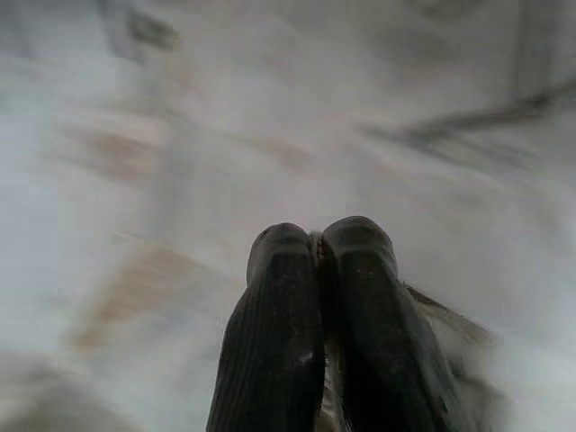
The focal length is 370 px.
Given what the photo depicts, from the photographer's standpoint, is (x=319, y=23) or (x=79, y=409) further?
(x=319, y=23)

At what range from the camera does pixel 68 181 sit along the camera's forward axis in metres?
0.920

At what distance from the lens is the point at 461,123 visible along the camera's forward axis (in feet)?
2.753

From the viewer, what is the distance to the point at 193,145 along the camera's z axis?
90.1cm

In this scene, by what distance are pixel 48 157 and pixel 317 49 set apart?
0.766 m

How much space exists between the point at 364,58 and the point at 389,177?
1.085ft

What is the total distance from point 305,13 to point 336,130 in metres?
0.398

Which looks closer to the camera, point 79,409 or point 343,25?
point 79,409

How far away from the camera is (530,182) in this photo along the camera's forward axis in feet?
2.654

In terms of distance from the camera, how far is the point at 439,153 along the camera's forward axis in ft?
2.721

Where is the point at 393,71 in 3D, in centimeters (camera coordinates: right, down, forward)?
(25.0, -35.5, 89.6)

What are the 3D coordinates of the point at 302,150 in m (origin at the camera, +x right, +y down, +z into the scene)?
(0.025, -0.152, 0.857)

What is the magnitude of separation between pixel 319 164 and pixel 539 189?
490 mm

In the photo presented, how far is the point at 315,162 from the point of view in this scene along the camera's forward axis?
2.771 ft

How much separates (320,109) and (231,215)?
0.336 metres

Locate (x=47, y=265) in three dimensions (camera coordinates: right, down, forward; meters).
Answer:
(-0.577, 0.117, 0.853)

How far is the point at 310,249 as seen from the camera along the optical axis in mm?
79

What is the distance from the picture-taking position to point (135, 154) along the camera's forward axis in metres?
0.920

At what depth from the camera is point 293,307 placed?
59 mm

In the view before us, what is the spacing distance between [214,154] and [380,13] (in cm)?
58.3

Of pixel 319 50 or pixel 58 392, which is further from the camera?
pixel 319 50
